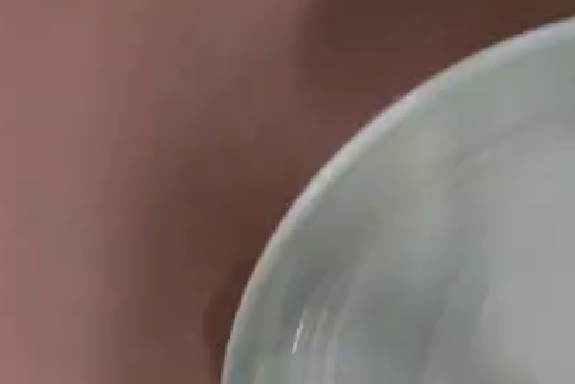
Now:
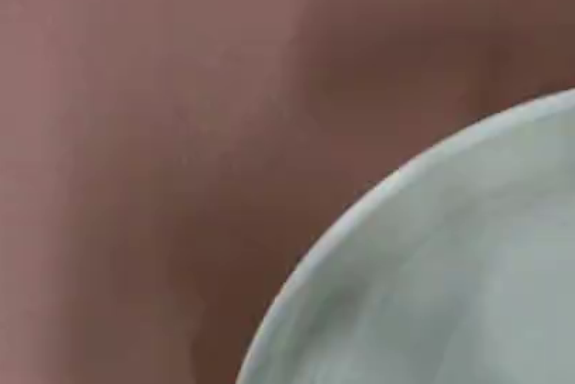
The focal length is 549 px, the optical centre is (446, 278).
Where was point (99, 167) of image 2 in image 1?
[343, 87]
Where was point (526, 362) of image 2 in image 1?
out of view
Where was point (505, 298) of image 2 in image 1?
out of view
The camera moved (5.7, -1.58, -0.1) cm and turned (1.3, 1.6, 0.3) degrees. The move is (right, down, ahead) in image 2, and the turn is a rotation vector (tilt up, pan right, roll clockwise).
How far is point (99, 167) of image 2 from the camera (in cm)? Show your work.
In image 1: (343, 87)
Lens distortion: small
Corrected for the turn = (343, 87) rotated by (-1.3, -1.6, -0.3) degrees = (327, 100)
Parallax in x = 327 − 99 = 228 px
Pixels from centre = 327 − 446 = -119 px
Depth = (focal length × move right − pixels from centre × move ahead) ÷ parallax = (549 × 5.7 − (-119) × (-0.1)) ÷ 228 = (3129.3 − 11.9) ÷ 228 = 3117.4 ÷ 228 = 13.7 cm
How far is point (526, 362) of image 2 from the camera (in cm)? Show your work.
In image 1: out of view, so can't triangulate
Depth by eye ≈ 14.5 cm
